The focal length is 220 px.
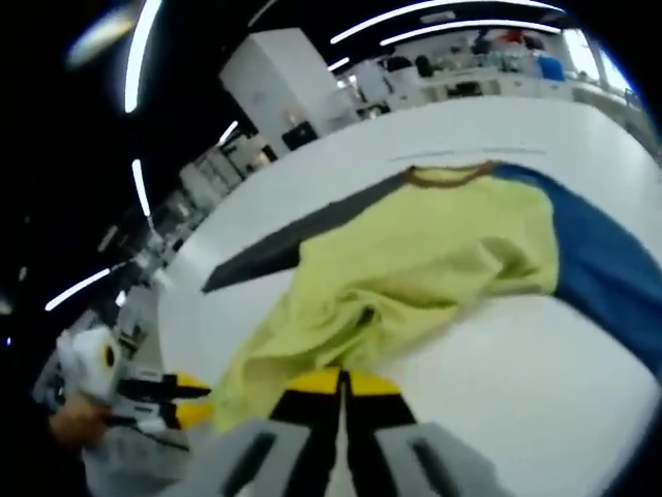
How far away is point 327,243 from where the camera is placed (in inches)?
10.56

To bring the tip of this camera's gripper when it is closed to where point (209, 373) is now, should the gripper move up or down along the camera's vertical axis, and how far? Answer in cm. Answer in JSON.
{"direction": "down", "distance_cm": 8.6}

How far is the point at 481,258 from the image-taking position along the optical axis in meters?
0.13

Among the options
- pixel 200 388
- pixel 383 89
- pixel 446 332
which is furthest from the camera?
pixel 383 89

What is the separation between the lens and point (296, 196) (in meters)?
0.51

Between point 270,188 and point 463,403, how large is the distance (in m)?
0.83

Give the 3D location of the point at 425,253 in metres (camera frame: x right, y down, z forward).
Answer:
(0.078, -0.014, 0.186)

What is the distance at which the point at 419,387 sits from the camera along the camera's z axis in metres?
0.12

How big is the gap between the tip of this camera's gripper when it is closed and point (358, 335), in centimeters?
2.8

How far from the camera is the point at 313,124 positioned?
2217 mm

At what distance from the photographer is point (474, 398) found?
0.10m

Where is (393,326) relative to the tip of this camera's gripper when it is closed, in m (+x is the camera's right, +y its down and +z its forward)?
(0.027, -0.015, 0.018)

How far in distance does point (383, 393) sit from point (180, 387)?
24.6cm

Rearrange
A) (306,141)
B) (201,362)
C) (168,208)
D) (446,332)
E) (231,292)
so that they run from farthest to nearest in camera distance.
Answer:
(168,208)
(306,141)
(231,292)
(201,362)
(446,332)

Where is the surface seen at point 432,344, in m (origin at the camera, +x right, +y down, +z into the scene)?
(0.065, 0.053, 0.135)

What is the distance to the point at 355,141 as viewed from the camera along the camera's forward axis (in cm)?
65.0

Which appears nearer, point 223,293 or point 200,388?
point 200,388

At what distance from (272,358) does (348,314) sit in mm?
64

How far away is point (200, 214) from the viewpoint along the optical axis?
4.75 metres

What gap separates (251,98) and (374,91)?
66.46 inches

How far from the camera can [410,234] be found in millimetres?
214

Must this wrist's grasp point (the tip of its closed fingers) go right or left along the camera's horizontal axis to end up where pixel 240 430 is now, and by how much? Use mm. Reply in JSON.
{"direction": "left", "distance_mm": 45}

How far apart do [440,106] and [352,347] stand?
87.4 centimetres

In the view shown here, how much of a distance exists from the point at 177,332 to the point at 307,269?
14.98 inches

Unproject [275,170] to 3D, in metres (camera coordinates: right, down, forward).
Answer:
(-0.343, -0.529, 1.051)

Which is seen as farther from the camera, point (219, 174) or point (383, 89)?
point (219, 174)

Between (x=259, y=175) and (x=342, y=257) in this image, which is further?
(x=259, y=175)
